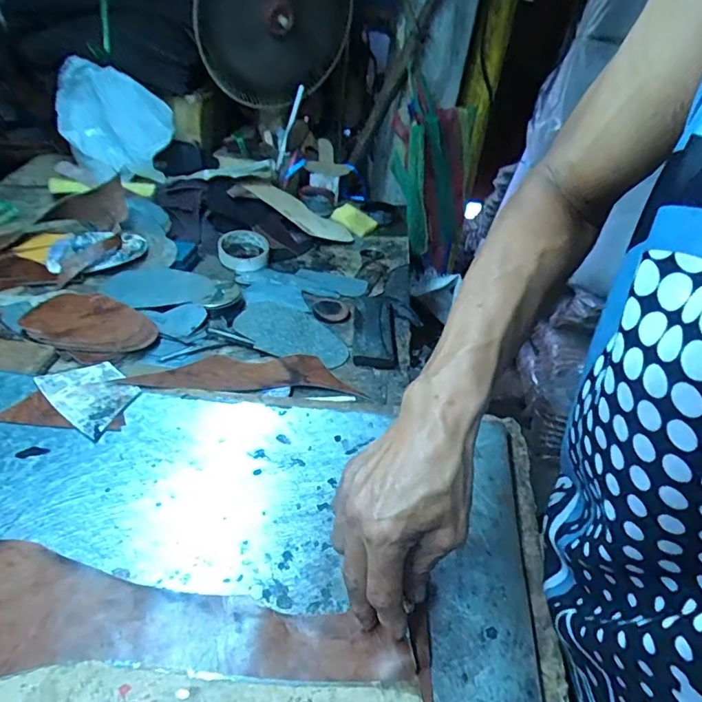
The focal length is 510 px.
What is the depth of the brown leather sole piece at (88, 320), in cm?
65.6
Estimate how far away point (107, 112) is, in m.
0.982
